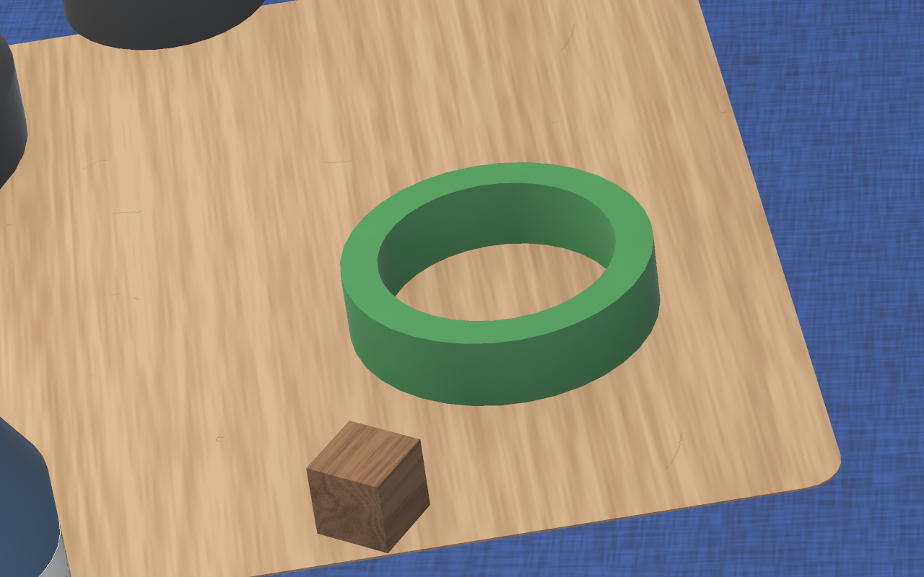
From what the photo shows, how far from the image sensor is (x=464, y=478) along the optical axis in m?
1.275

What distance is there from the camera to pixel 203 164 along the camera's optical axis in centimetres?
143.4

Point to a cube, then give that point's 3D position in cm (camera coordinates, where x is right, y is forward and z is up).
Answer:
(368, 486), at (-2.7, 123.7, -5.8)

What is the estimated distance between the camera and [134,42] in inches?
59.00

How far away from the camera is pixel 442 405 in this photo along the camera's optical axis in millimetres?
1306

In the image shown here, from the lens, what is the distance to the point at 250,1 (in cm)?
150.8

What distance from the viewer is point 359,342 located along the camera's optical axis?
4.345ft

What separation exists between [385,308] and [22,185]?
0.183 meters

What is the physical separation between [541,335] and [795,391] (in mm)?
80

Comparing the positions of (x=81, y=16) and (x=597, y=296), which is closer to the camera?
(x=597, y=296)

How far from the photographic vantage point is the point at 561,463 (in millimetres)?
1275

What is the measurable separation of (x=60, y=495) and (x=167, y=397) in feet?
0.181

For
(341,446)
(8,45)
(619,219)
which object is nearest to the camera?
(341,446)

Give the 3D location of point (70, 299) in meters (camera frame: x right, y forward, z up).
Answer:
(-0.128, 1.377, -0.004)

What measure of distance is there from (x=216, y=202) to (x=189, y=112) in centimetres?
5.9

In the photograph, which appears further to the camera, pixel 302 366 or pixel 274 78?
pixel 274 78

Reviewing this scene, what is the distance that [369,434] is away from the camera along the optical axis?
1.257 metres

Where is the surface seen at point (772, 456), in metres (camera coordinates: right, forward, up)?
(0.093, 1.266, -0.051)
